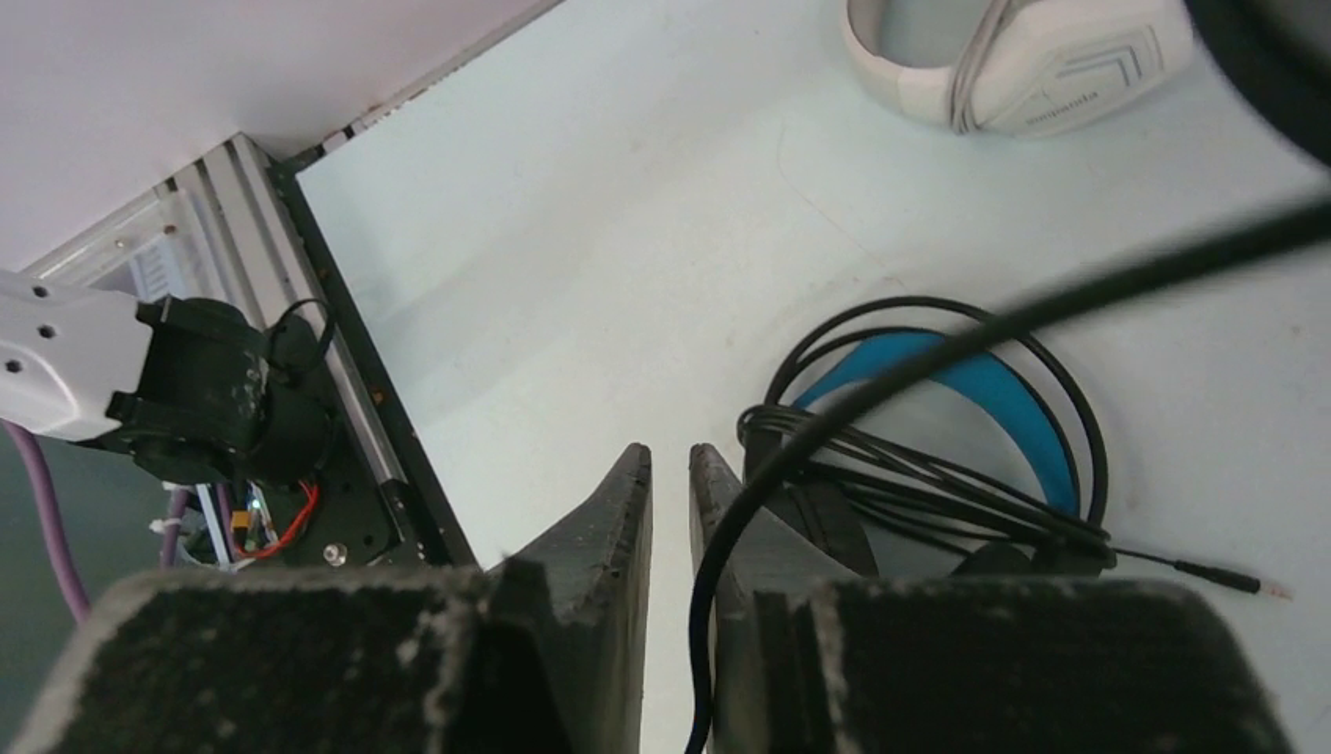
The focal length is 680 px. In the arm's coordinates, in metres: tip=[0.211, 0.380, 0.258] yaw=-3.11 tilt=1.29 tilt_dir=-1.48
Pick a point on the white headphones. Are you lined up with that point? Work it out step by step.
White headphones: pixel (1064, 58)
Where the gripper would land, going straight down: (767, 580)
Gap right in the image ≈ 0.182 m
Gap up in the image ≈ 0.255 m
Image right, in the arm's axes = (cos(yaw), sin(yaw)) = (cos(-3.11), sin(-3.11)) = (-1.000, -0.032)
Image up, in the arm's axes = (-sin(yaw), cos(yaw)) = (0.032, -1.000)
Move = gap right × image right + gap up × image up = 0.182 × (-1.000, -0.032) + 0.255 × (0.032, -1.000) = (-0.174, -0.261) m
Goal = tip + move = (0.211, 0.380) + (-0.174, -0.261) = (0.037, 0.119) m
Distance to move = √((-0.174)² + (-0.261)²) = 0.314 m
Lined up (within 0.02 m)? 0.314 ≥ 0.02, so no
